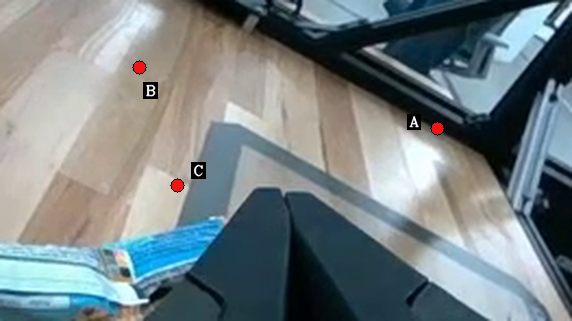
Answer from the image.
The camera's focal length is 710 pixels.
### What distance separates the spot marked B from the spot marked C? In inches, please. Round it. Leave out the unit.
6

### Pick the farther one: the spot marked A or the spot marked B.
spot marked A

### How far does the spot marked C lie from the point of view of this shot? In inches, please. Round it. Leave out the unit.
17

